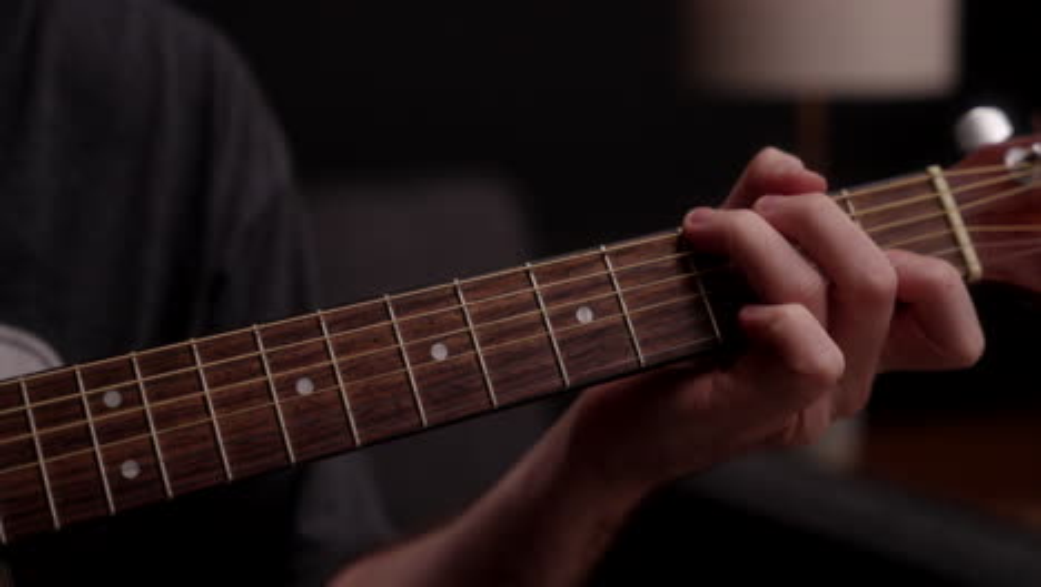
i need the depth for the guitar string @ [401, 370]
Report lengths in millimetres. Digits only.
604
